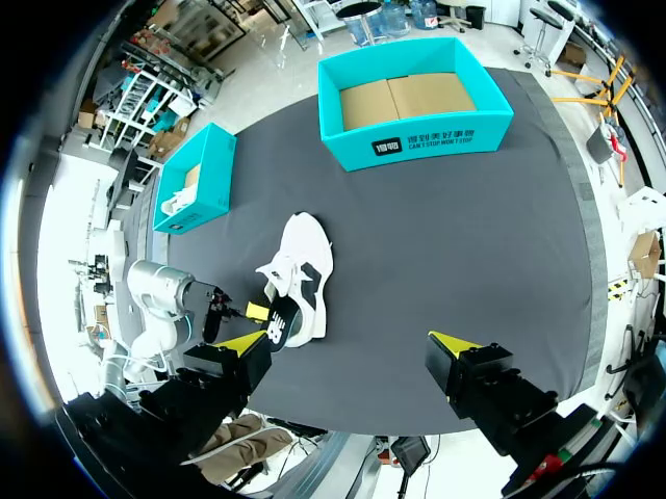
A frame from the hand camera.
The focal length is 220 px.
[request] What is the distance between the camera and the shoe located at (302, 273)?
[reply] About 16.4 in
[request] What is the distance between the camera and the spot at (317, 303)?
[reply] About 17.7 in
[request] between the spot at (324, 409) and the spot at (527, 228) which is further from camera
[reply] The spot at (324, 409)
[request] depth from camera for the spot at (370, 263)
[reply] About 18.0 in
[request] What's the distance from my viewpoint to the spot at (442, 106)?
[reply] About 16.5 in
